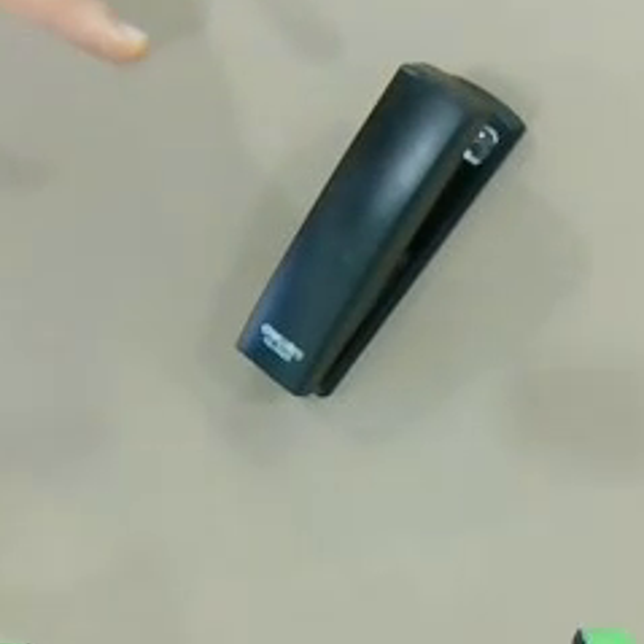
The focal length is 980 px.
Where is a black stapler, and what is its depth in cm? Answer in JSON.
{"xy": [437, 133], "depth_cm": 27.4}
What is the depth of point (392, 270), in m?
0.30
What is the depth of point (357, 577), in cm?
34.9
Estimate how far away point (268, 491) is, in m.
0.36
